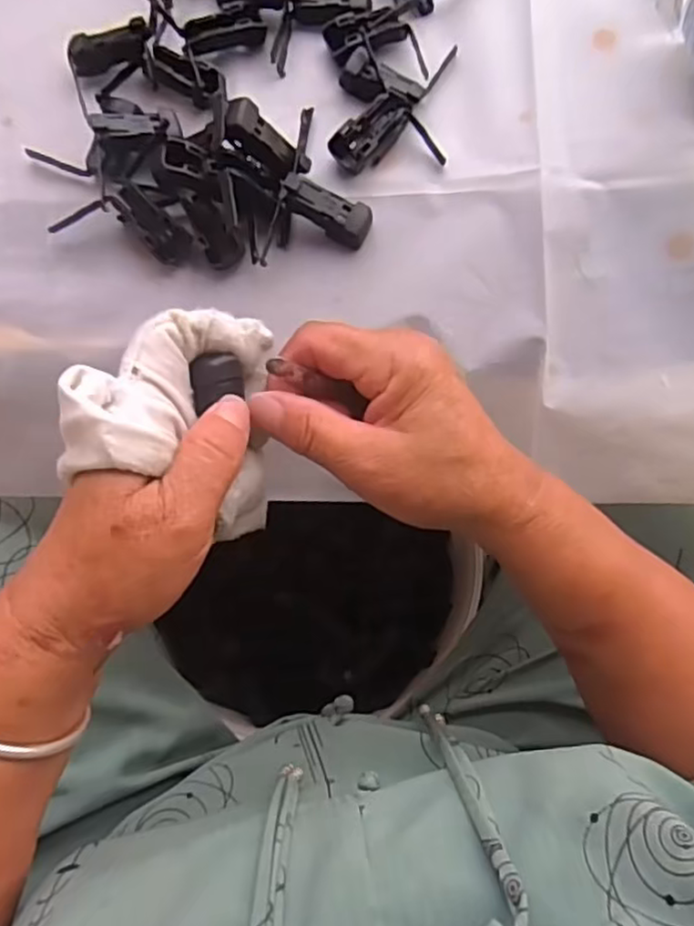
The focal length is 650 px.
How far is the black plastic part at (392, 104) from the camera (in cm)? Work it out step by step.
Edge pixels: (331, 155), (446, 156)
Actual span ≈ 6.4 cm
Span in pixels = sqrt((446 - 331)^2 + (156 - 155)^2) = 115 px
Distance from the camera = focal length * actual span / span in pixels = 650 * 6.4 / 115 = 36.2 cm
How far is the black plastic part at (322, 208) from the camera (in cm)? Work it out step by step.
Edge pixels: (283, 188), (370, 231)
Actual span ≈ 5.1 cm
Span in pixels = sqrt((370 - 283)^2 + (231 - 188)^2) = 97 px
Distance from the camera = focal length * actual span / span in pixels = 650 * 5.1 / 97 = 34.2 cm
